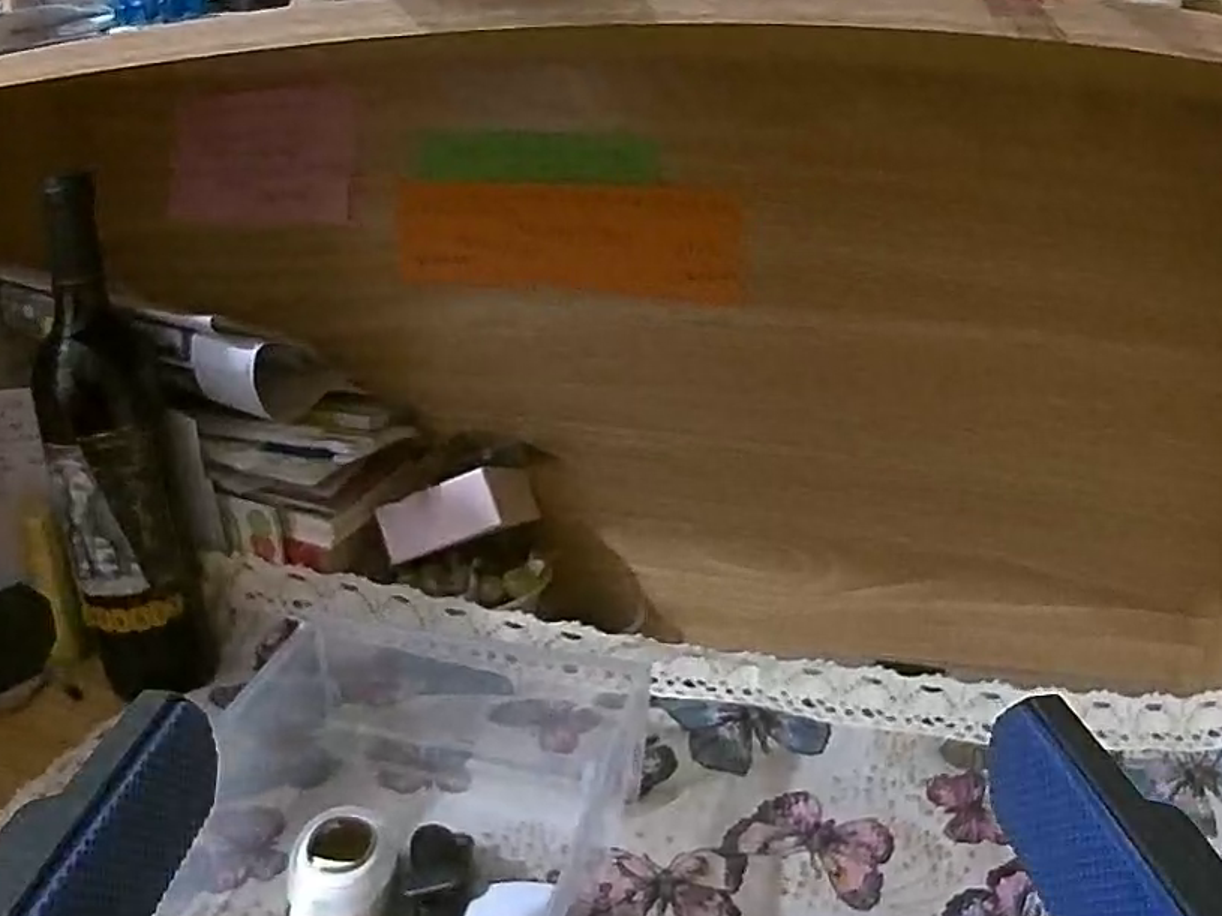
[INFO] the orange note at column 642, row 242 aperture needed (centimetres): 6
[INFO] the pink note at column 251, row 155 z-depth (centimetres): 55
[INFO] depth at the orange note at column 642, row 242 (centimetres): 50
